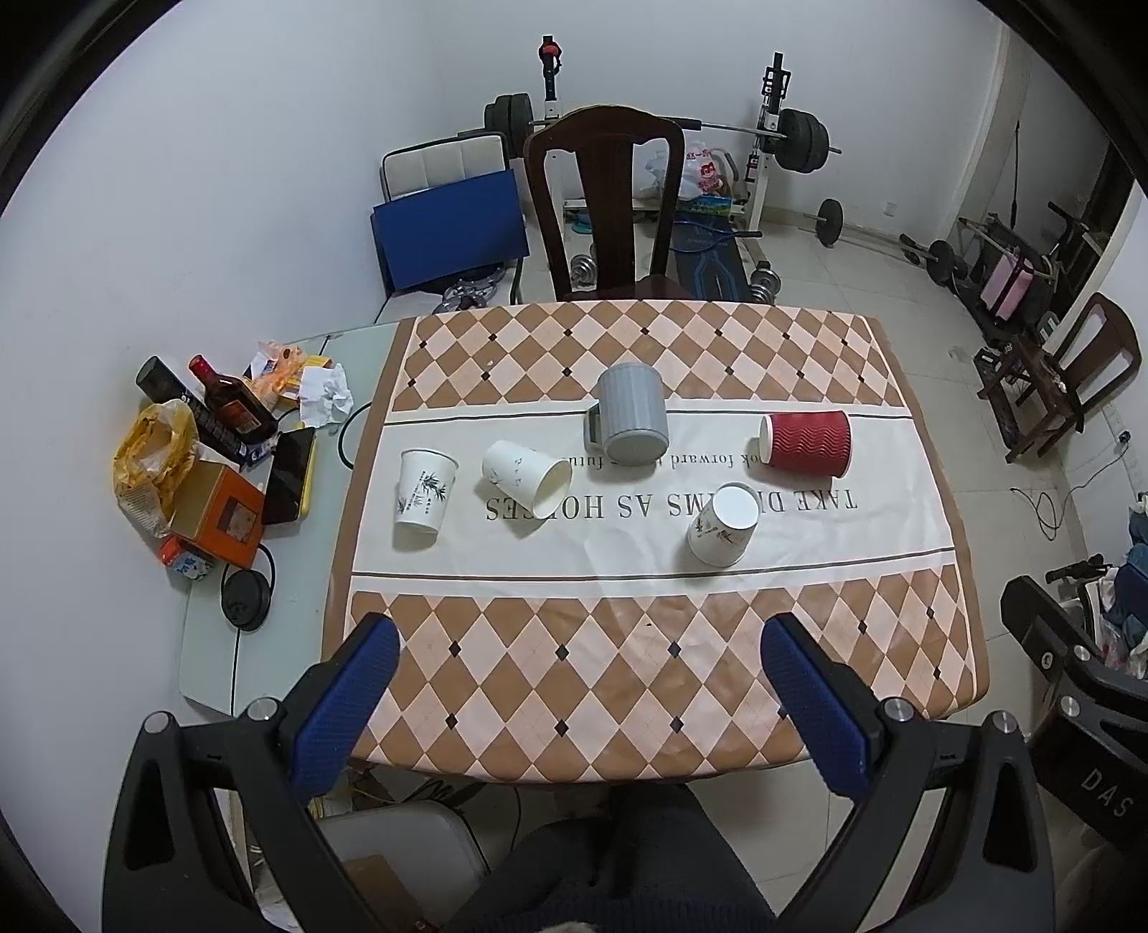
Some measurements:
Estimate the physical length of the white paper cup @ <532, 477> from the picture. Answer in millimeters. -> Roughly 107 mm.
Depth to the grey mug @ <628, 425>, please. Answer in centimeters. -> Roughly 48.6 cm.
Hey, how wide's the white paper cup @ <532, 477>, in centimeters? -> Roughly 6.0 cm.
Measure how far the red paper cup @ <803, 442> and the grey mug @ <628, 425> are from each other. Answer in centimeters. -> Roughly 21.6 cm.
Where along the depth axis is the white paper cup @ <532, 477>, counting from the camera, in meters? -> Roughly 0.472 m.
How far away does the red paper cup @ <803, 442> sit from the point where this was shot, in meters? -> Roughly 0.479 m.
